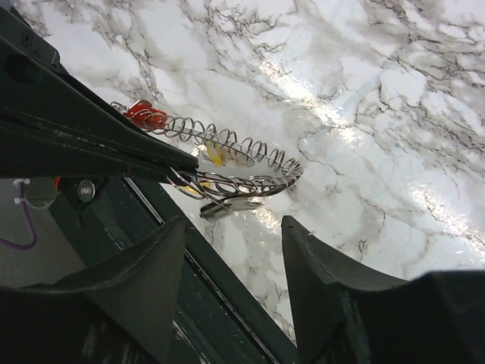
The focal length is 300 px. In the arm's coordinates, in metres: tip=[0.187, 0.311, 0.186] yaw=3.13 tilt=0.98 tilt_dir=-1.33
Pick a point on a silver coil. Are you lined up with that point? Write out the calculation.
Silver coil: at (211, 186)
Going straight down, the gripper lands at: (295, 211)
Gap right in the image ~ -0.008 m
Gap up in the image ~ 0.019 m
Image right, in the arm's axes = (cos(yaw), sin(yaw)) = (cos(3.13), sin(3.13)) = (-1.000, 0.012)
Image up, in the arm's axes = (-sin(yaw), cos(yaw)) = (-0.012, -1.000)
Move = gap right * image right + gap up * image up = -0.008 * (-1.000, 0.012) + 0.019 * (-0.012, -1.000) = (0.008, -0.019) m
New position = tip + move = (0.187, 0.311) + (0.008, -0.019) = (0.195, 0.292) m
Length of the move = sqrt(0.008**2 + (-0.019)**2) = 0.021 m
Lined up (within 0.02 m)? 0.021 >= 0.02, so no
